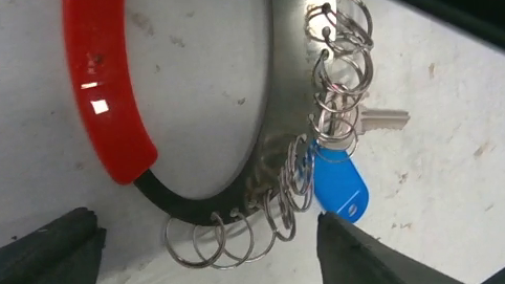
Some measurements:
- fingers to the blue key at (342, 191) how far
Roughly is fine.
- roughly 7 centimeters
